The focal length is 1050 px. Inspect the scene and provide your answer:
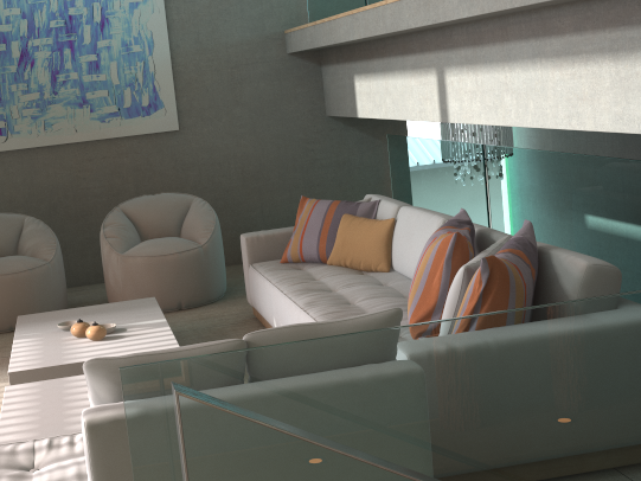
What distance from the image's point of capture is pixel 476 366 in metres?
2.60

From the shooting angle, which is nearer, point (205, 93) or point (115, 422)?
point (115, 422)

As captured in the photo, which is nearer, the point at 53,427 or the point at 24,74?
the point at 53,427

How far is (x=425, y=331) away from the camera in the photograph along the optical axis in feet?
8.37

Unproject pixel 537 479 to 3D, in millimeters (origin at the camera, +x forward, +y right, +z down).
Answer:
(2676, 531, 590)

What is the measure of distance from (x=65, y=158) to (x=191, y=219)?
1.53 meters

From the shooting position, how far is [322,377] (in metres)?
2.50

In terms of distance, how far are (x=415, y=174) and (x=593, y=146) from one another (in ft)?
4.54

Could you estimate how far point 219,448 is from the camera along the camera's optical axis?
2.46 meters

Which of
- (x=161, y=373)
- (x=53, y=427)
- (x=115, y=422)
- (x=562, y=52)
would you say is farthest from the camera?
(x=562, y=52)

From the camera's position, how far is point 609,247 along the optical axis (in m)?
5.82

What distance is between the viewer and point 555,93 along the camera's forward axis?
199 inches

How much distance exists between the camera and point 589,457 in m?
2.70

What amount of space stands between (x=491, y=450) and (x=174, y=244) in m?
5.14

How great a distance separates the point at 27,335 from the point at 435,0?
2990mm

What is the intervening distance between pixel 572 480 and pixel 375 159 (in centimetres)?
678

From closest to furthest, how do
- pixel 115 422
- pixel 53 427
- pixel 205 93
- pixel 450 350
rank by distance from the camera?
1. pixel 450 350
2. pixel 115 422
3. pixel 53 427
4. pixel 205 93

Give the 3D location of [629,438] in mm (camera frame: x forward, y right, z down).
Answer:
(2723, 765, 494)

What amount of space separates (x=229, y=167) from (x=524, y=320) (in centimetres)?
661

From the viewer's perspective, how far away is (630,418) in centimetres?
272

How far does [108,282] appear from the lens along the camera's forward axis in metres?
7.64

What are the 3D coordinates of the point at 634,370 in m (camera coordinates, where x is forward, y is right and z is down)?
(2.70, 0.77, 0.32)

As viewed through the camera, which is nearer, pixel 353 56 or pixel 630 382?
pixel 630 382
